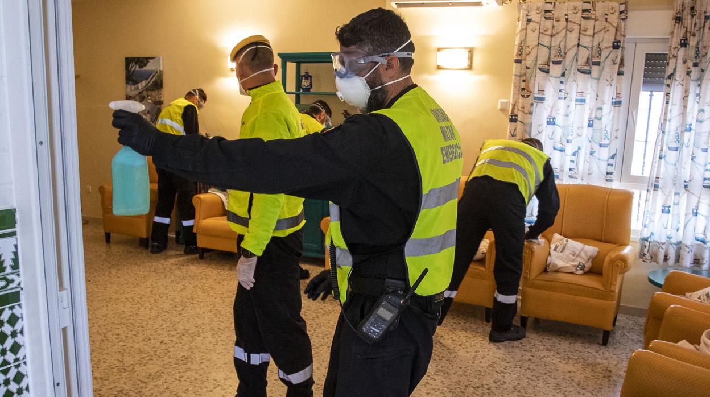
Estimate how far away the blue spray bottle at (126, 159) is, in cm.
127.9
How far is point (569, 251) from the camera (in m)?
3.984
